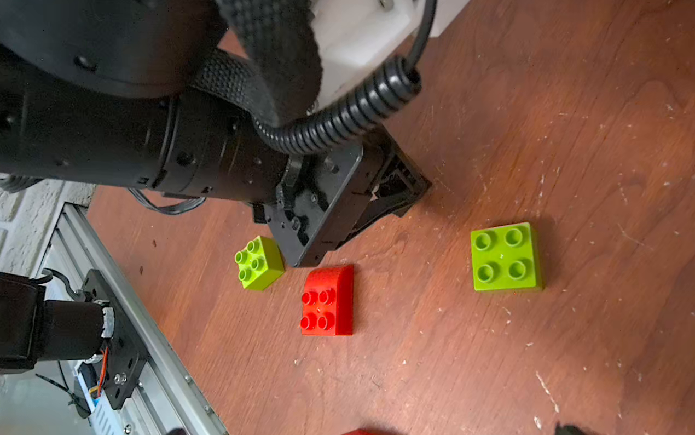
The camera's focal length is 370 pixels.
Roughly how far is point column 213, row 405 from point column 659, row 364 in the actual scene?

Going straight from point column 213, row 405 to point column 659, row 364 covers 0.326 metres.

Which of point column 80, row 247 and point column 213, row 405 is the camera farther from?

Depth comparison of point column 80, row 247 and point column 213, row 405: the farther is point column 80, row 247.

Work out how far point column 0, row 31 is from point column 523, row 197.

A string stretched from point column 0, row 31 to point column 523, row 197 would measure 0.215 metres.

How much distance separates the camera from point column 659, row 364?

Seen from the camera, point column 659, row 364 lies at a depth of 0.153 metres.

What depth does the camera see point column 523, row 197 at?

In this image, the depth of point column 523, row 197 is roughly 0.206 metres.

I want to know how far point column 641, row 36 is from the camera.

The picture puts point column 641, row 36 at a depth of 0.186 metres.

